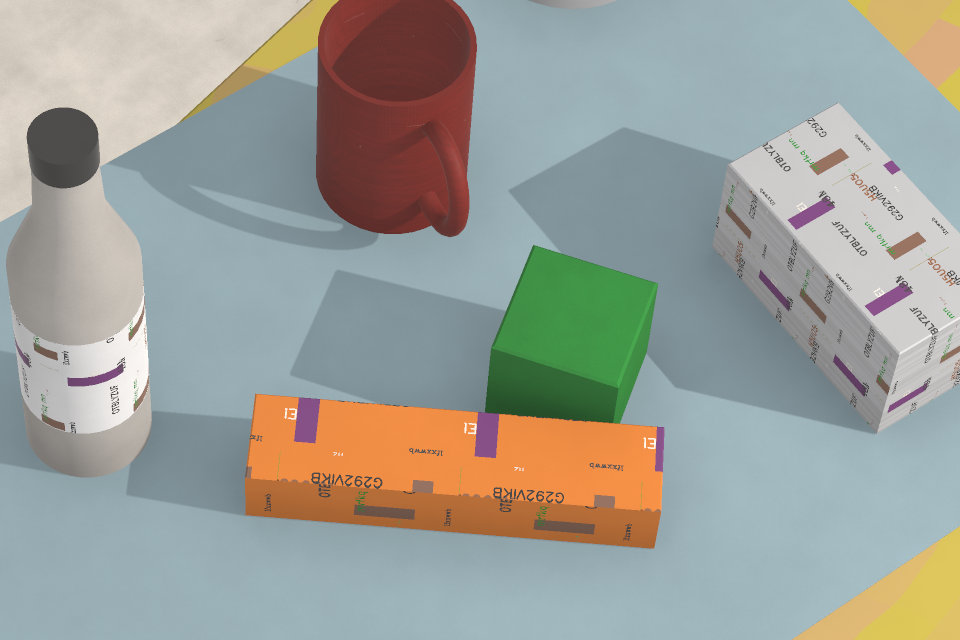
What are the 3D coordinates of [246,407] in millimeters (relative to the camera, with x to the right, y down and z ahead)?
(-112, 42, 1608)

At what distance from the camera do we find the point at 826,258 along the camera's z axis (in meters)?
1.585

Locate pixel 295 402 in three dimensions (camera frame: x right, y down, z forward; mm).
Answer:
(-87, 39, 1569)

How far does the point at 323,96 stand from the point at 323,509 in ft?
0.661

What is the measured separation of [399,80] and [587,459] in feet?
0.789

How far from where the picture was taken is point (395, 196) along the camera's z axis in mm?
1641

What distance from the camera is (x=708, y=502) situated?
159.2 cm

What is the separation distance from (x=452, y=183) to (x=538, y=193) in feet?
0.344

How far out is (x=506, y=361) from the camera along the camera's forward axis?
156.5cm

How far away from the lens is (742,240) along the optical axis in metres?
1.640

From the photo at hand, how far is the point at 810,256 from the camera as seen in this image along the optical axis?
1586mm

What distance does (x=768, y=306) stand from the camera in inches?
64.98

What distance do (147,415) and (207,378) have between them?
48 mm

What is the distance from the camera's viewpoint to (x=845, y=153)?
1.620 metres

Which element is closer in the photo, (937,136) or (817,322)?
(817,322)

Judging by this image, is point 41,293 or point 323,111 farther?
point 323,111

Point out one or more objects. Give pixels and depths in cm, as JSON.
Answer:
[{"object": "mug", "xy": [389, 141], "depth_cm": 160.3}, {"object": "cube", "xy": [570, 340], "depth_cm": 156.3}]
